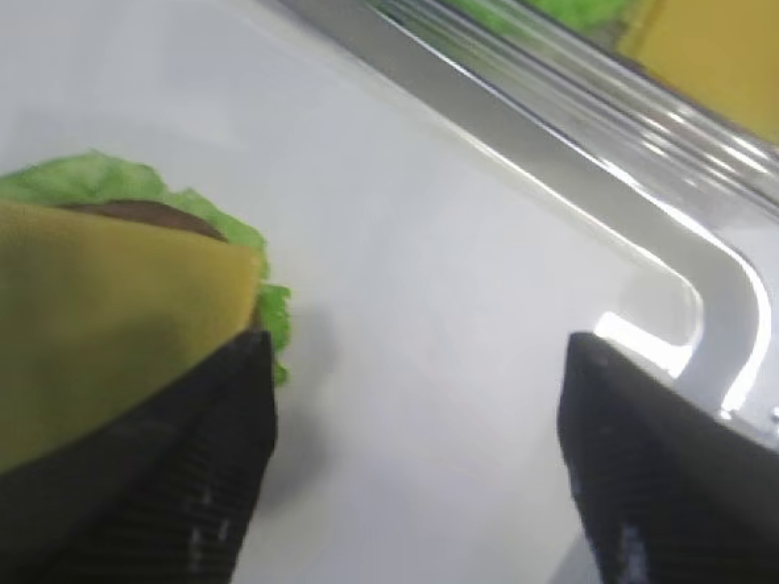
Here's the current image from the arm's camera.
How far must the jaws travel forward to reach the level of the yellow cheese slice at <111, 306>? approximately 55 millimeters
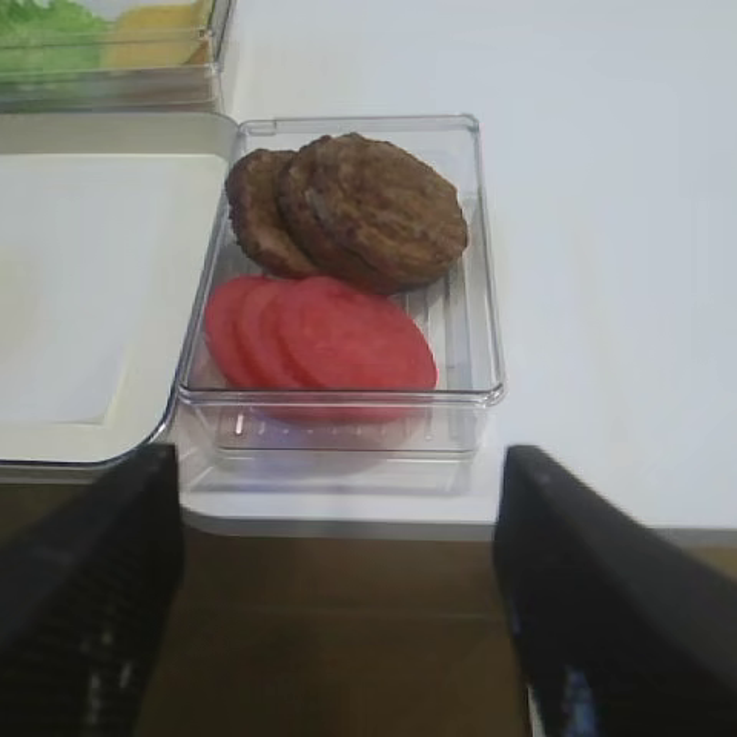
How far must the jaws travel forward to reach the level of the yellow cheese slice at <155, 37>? approximately 416 millimeters
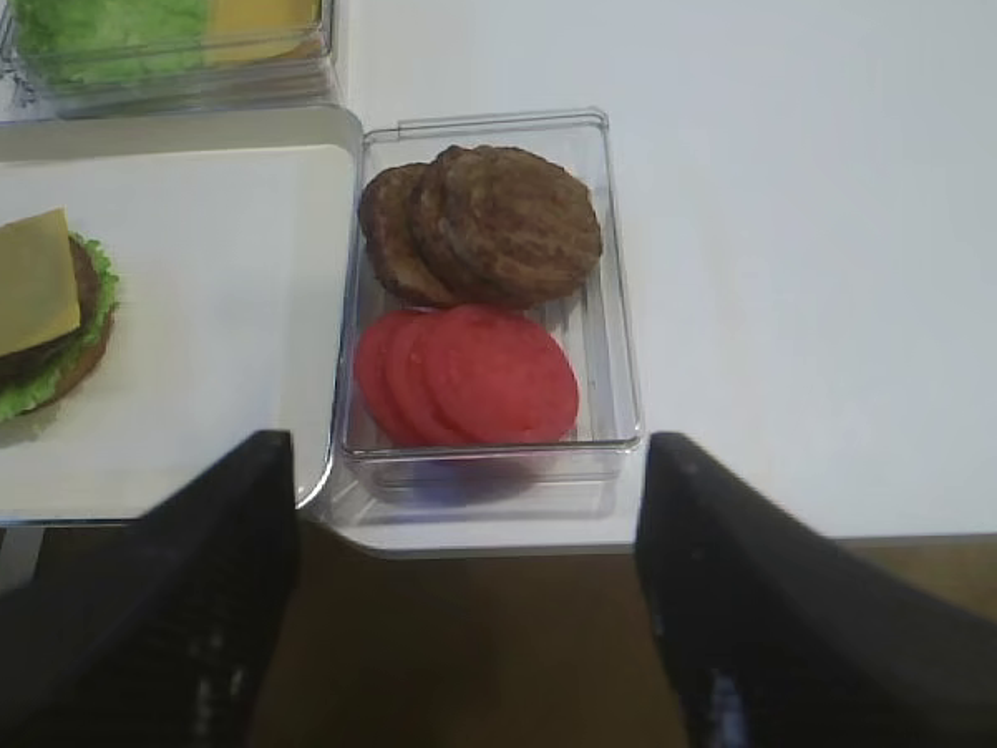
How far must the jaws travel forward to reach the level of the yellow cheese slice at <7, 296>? approximately 284 millimeters
